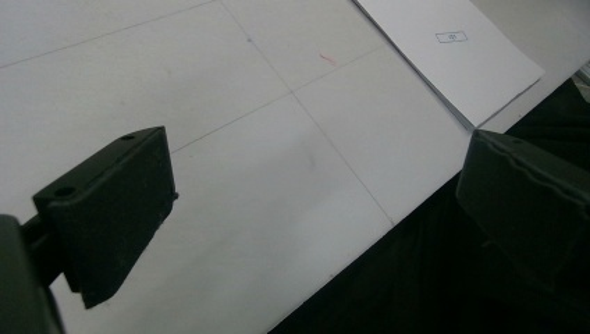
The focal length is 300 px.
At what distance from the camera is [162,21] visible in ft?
0.657

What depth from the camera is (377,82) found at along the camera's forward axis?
219 millimetres

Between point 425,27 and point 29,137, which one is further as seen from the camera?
point 425,27

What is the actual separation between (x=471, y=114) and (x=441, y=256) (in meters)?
0.110

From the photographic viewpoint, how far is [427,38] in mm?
243

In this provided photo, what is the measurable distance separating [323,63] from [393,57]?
0.058m

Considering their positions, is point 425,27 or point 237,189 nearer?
point 237,189

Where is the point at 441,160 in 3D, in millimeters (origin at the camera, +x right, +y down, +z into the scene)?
(100, -4, 206)

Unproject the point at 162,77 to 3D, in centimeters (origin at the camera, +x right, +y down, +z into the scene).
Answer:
(-8.2, -5.5, 18.5)

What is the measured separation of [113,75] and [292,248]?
0.479 feet

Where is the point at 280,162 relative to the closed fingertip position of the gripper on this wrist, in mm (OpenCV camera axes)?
(-14, 2, 73)

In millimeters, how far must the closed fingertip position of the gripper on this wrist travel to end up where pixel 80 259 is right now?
72

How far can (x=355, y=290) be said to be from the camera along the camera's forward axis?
0.530 feet

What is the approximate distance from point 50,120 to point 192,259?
0.354 ft

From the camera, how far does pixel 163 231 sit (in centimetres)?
15.3

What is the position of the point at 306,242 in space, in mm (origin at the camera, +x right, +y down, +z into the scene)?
(6, 41, 166)

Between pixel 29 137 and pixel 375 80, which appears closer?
pixel 29 137

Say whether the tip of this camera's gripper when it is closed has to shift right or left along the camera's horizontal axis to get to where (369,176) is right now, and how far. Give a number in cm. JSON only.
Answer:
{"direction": "right", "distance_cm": 4.2}

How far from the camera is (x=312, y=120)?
19.6 centimetres

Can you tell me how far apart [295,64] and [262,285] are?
14.4 cm

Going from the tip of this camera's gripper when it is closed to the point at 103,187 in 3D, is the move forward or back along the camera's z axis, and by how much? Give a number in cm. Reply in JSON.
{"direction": "back", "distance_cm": 4.6}

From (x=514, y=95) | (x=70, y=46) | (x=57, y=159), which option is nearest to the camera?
(x=57, y=159)

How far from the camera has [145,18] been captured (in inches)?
7.81

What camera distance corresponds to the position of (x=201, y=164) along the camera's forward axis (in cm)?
17.0

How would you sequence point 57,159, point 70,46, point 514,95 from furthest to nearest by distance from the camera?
point 514,95, point 70,46, point 57,159

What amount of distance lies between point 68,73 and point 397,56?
0.220m

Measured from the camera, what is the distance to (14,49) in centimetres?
17.2
